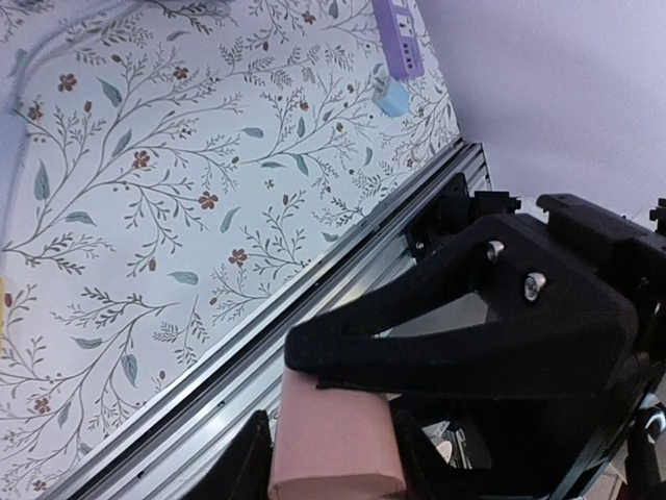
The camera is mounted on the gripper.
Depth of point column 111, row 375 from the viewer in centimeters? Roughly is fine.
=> about 26 centimeters
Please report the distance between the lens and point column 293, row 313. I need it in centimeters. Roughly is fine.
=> about 39 centimeters
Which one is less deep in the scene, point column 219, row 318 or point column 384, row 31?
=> point column 219, row 318
